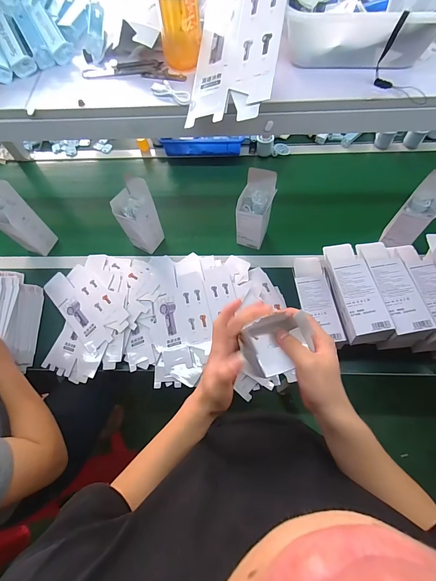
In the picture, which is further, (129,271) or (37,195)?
(37,195)

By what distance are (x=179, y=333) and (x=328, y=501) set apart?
0.514 metres

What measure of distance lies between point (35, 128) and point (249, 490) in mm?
1222

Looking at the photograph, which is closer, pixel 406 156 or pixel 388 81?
pixel 388 81

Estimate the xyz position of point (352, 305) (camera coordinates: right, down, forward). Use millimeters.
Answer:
(263, 29, 587)

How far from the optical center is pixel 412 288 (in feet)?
1.943

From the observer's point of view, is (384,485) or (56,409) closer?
(384,485)

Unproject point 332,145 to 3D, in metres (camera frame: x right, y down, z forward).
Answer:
(0.376, -0.479, 0.992)

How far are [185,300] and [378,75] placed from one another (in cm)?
57.4

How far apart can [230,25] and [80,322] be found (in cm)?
70.9

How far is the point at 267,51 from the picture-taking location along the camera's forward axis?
1.327ft

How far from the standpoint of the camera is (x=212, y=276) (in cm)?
79.9

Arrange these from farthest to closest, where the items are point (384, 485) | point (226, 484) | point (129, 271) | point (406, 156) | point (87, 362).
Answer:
1. point (406, 156)
2. point (129, 271)
3. point (87, 362)
4. point (384, 485)
5. point (226, 484)

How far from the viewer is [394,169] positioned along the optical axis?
103.3cm

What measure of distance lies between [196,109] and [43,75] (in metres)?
0.285

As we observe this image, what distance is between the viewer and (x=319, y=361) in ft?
1.210

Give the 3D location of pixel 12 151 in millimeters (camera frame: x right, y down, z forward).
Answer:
(-705, -477, 1033)

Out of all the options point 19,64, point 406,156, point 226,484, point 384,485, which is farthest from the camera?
point 406,156

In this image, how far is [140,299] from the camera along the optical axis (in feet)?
2.637

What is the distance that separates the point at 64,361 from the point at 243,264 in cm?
53.6

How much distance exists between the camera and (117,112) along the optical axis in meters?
0.484

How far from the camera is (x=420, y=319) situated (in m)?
0.561

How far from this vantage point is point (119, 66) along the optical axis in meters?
0.505
